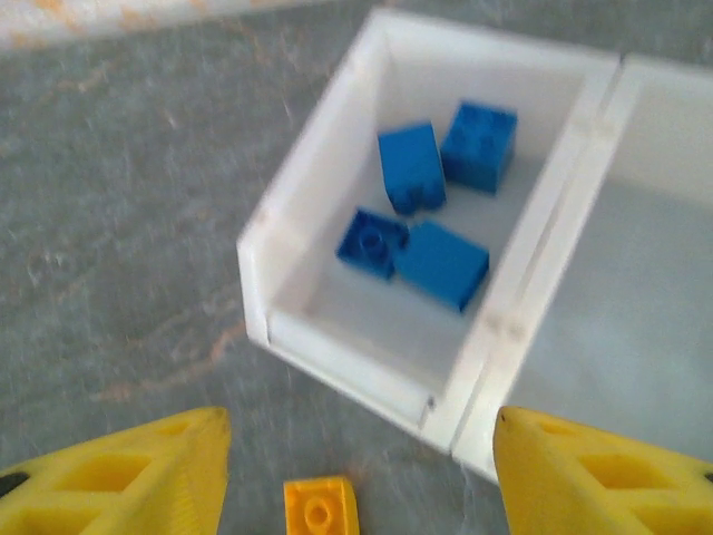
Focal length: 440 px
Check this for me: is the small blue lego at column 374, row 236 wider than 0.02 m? Yes.
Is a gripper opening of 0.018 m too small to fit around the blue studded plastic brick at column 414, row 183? Yes.
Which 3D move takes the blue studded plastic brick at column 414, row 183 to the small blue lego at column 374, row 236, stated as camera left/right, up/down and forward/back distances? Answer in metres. Left: 0.022 m, down: 0.029 m and forward: 0.008 m.
